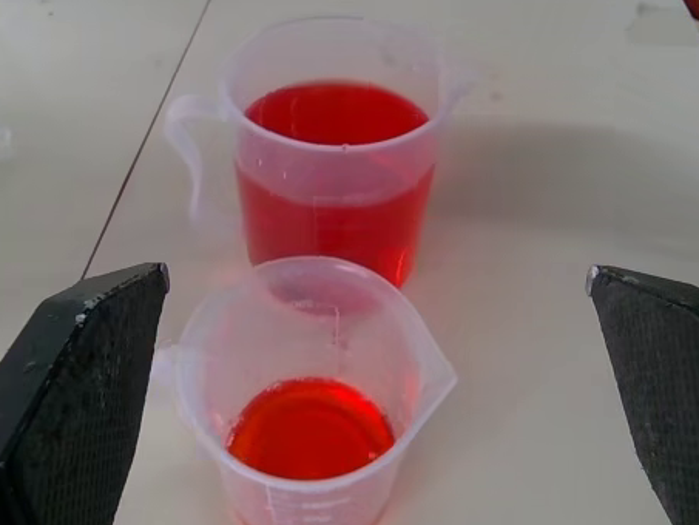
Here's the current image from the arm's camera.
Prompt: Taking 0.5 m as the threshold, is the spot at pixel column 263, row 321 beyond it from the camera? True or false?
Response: False.

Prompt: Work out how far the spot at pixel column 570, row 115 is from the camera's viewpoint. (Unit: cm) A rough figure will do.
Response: Maybe 39 cm.

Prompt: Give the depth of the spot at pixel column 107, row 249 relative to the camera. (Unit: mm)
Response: 306 mm.

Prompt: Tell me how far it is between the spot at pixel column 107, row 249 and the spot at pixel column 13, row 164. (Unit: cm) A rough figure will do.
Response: ~9 cm

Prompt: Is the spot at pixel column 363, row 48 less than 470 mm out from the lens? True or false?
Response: True.

